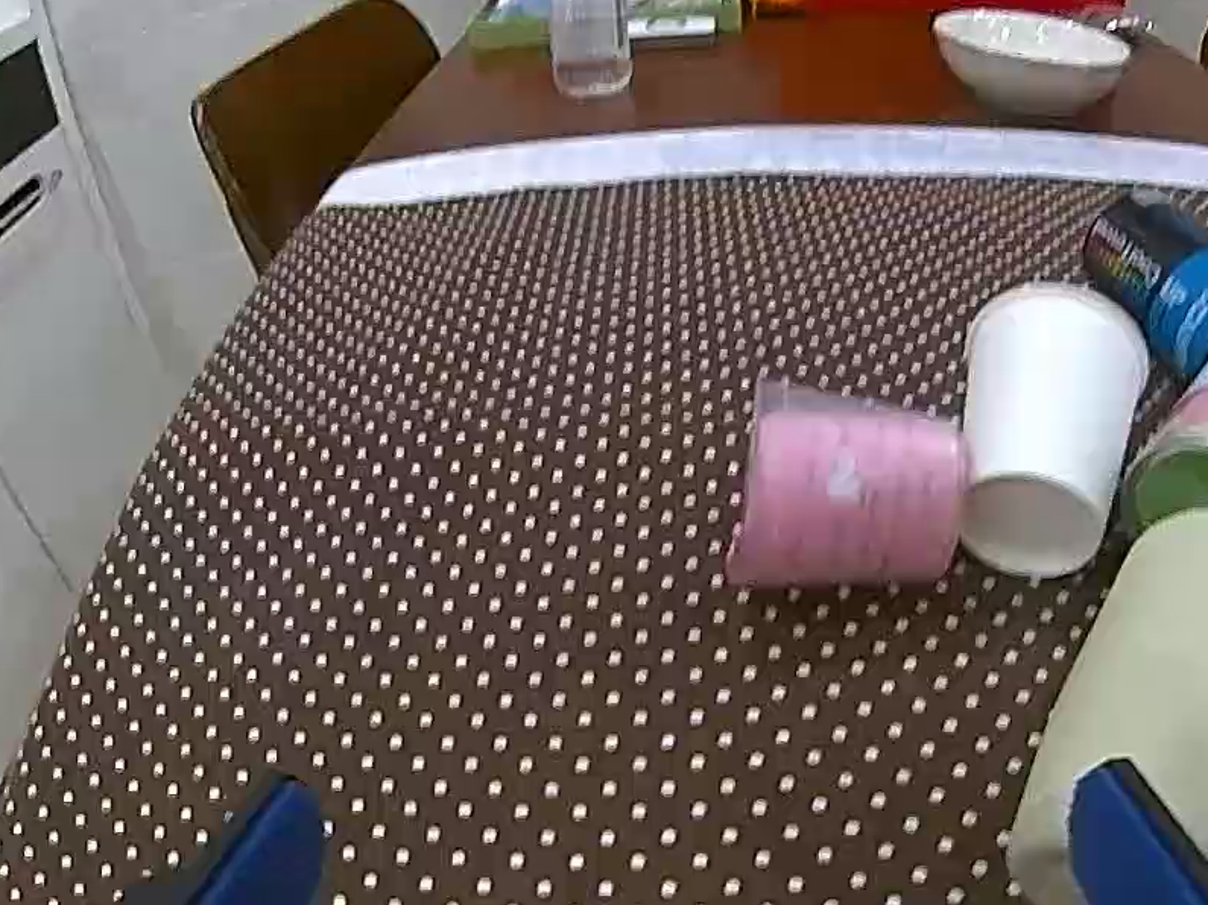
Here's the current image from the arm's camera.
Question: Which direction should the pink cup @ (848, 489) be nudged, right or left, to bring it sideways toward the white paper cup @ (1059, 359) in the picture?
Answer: right

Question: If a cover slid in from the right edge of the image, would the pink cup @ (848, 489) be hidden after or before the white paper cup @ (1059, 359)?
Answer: after

